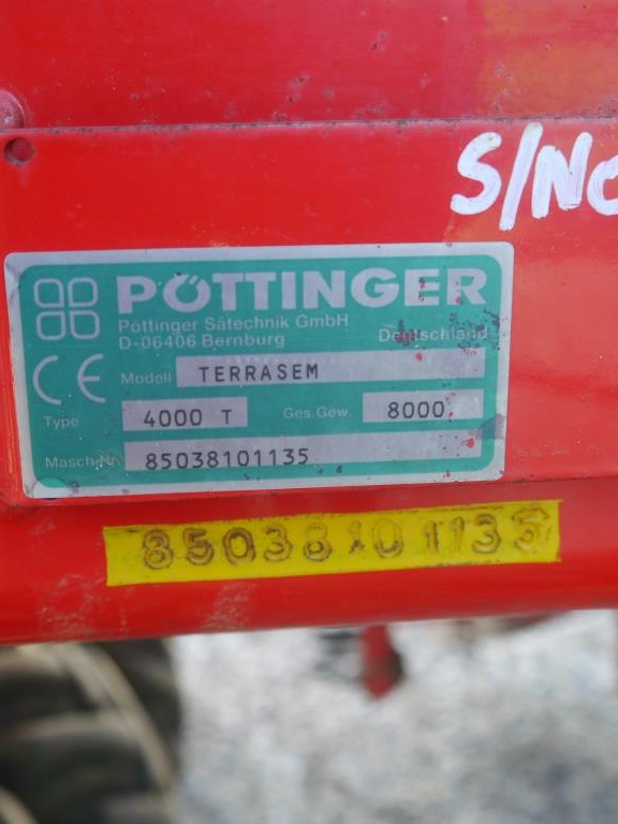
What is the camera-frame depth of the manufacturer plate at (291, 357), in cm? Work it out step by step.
Edges: (12, 376), (508, 363)
Physical span across the line of sight ≈ 10.4 cm
Apparent span = √((508 − 12)² + (376 − 363)²) = 496 px
Focal length ≈ 1080 px
Depth = focal length × physical span ÷ apparent span = 1080 × 10.4 ÷ 496 = 22.6 cm
